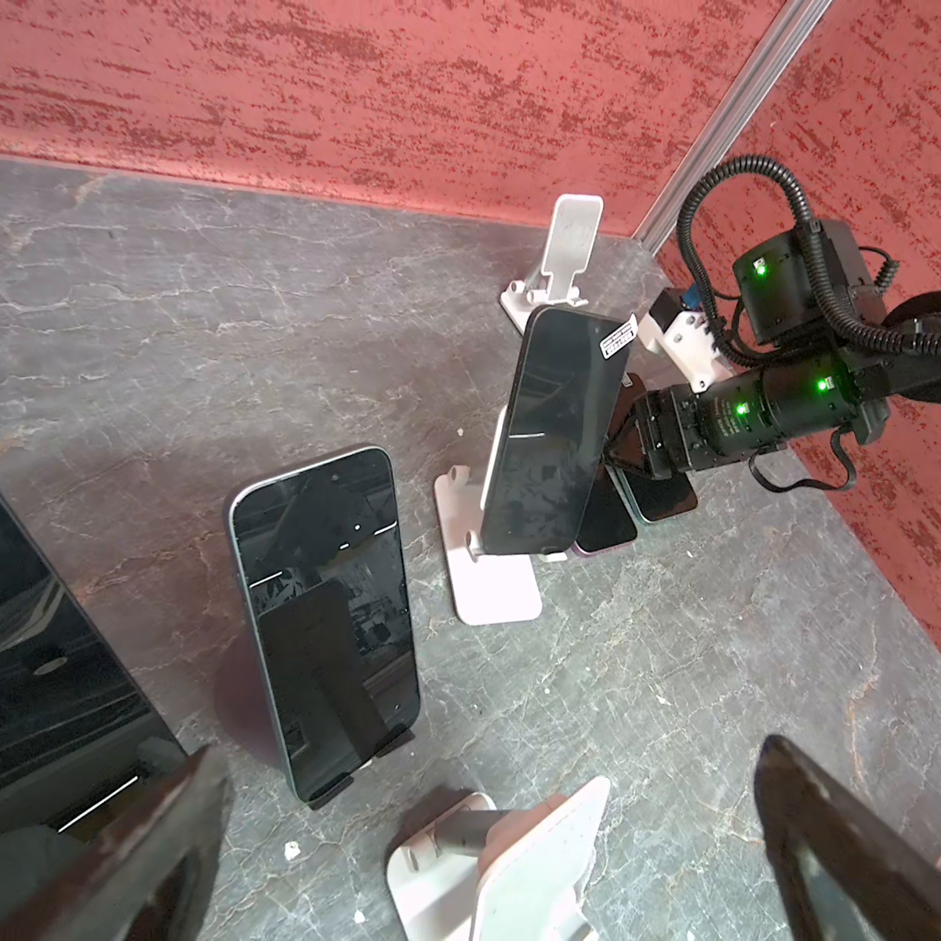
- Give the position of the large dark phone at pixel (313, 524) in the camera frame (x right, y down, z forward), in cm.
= [-7.2, 2.2, 21.2]
